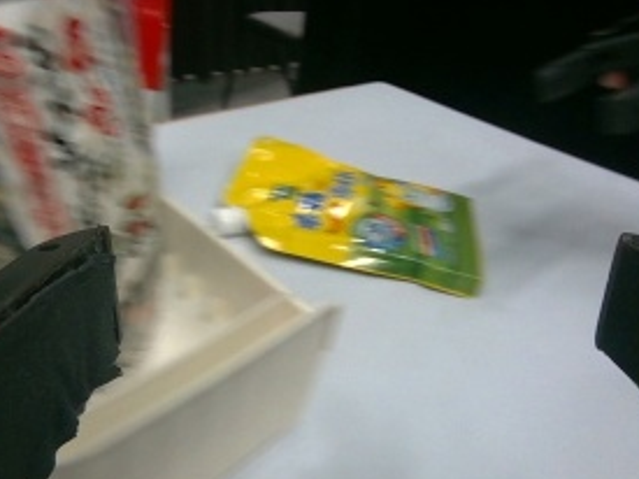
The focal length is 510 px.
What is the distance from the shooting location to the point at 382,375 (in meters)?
0.285

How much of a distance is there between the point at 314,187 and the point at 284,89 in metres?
2.199

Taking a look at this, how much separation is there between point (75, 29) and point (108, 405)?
0.138m

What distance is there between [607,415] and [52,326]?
30.8cm

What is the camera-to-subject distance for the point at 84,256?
0.077 m

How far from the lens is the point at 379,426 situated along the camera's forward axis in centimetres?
25.6

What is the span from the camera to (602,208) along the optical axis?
0.505 meters

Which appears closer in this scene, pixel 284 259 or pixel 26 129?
pixel 26 129

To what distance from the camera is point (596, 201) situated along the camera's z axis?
20.34 inches

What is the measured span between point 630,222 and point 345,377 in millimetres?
366

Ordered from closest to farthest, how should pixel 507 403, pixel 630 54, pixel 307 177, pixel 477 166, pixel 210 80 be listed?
pixel 507 403 < pixel 630 54 < pixel 307 177 < pixel 477 166 < pixel 210 80

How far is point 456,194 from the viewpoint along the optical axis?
486mm

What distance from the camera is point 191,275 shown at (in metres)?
0.308

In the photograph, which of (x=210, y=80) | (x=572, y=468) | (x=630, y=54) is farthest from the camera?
(x=210, y=80)

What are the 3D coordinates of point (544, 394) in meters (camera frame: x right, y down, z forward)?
(0.130, 0.089, 0.292)

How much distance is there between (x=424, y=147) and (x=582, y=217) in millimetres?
179

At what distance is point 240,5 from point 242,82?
357 mm

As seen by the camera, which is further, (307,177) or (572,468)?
(307,177)

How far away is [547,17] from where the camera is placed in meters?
0.801

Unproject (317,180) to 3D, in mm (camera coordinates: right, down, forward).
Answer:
(-2, -51, 430)

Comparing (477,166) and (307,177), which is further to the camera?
(477,166)

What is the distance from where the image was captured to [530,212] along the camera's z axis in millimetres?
475

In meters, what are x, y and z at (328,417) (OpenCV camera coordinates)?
(0.005, 0.090, 0.256)
